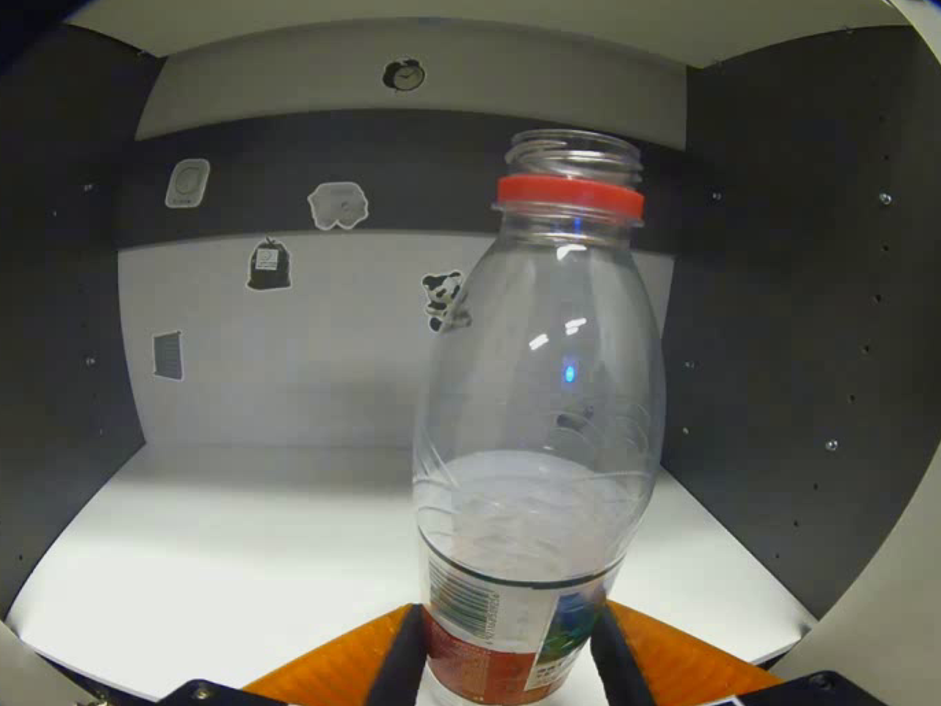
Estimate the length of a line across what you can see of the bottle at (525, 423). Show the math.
Physical size ≈ 5.1 cm
Opposite edges: (419, 411), (661, 440)
Size in the image = √((661 - 419)² + (440 - 411)²) = 244 px
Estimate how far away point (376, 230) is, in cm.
30.3
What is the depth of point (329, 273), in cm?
30.8
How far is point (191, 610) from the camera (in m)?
0.166
